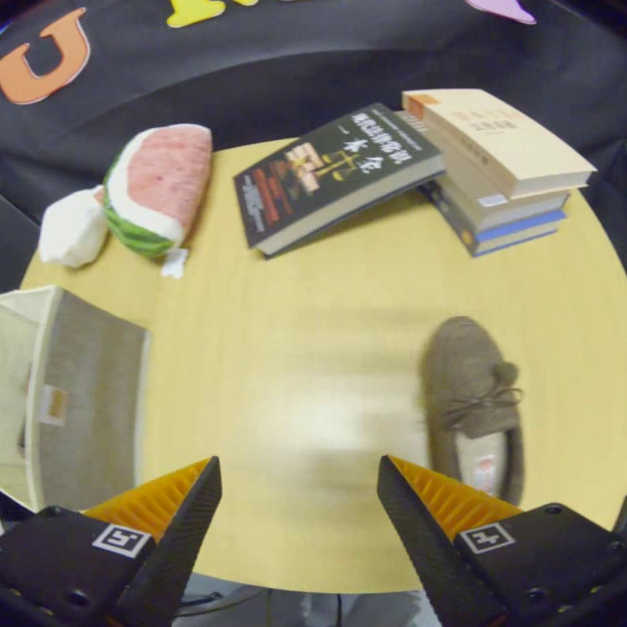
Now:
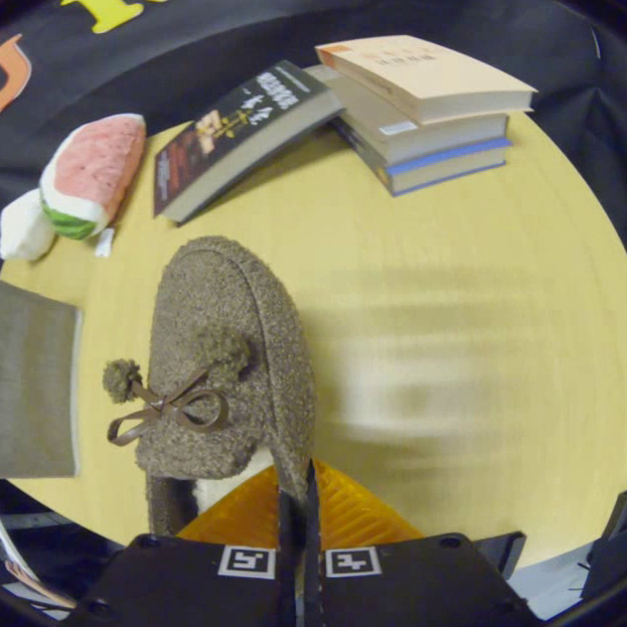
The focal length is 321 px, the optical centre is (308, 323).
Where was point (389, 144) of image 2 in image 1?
[485, 215]
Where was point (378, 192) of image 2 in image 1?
[458, 250]
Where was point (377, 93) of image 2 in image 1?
[469, 159]
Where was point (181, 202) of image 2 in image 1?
[279, 236]
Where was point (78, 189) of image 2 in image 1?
[157, 202]
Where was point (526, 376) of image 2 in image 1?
[565, 408]
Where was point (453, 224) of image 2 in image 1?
[518, 284]
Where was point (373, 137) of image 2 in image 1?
[467, 203]
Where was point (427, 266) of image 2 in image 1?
[500, 321]
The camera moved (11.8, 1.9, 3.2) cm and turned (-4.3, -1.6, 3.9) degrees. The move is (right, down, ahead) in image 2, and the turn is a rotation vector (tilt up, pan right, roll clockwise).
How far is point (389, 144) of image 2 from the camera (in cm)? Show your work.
In image 1: (485, 215)
Lens distortion: too large to triangulate
Depth by eye ≈ 25.0 cm
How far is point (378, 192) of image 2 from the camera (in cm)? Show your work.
In image 1: (458, 250)
Lens distortion: too large to triangulate
Depth by eye ≈ 32.1 cm
